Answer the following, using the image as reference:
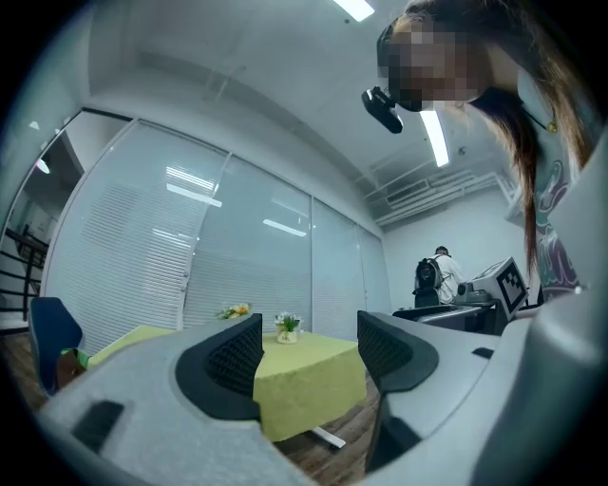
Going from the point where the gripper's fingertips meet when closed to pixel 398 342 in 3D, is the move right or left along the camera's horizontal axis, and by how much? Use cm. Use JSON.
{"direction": "right", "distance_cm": 3.2}

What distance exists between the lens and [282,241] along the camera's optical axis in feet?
4.496

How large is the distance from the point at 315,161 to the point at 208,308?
7.923 ft

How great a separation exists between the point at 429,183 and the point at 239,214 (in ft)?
10.967

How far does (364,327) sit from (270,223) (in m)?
1.338

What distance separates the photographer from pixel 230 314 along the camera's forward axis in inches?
32.58

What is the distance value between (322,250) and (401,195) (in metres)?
2.377

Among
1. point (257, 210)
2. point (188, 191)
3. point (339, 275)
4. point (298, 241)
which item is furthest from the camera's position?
point (339, 275)

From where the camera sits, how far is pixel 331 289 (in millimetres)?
1615

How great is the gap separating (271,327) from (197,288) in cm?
63.6

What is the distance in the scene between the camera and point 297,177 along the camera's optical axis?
1.792 metres

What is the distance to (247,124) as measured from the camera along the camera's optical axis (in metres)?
1.450

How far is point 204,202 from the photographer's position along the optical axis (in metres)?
0.970

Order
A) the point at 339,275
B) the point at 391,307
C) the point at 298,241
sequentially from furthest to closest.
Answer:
the point at 391,307, the point at 339,275, the point at 298,241

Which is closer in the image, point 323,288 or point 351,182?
point 323,288

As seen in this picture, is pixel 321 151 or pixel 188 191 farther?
pixel 321 151

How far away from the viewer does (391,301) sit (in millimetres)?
2592

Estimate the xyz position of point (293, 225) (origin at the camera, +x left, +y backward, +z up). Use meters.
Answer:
(0.171, -1.517, 0.185)

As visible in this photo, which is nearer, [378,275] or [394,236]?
[378,275]

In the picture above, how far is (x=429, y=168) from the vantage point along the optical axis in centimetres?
215.0

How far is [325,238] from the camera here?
1.812 metres

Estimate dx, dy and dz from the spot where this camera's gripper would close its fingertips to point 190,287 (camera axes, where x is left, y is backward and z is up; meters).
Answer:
(0.787, -0.656, -0.239)

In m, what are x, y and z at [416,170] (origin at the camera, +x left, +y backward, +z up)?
(-2.128, -2.287, 1.440)

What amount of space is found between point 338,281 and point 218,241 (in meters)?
1.388

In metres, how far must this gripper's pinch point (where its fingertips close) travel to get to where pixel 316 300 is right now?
1.431

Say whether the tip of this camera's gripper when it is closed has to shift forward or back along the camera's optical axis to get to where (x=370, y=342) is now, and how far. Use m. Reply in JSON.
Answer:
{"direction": "back", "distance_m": 0.039}

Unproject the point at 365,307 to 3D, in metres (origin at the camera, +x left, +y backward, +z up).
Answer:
(-0.842, -1.979, -0.970)
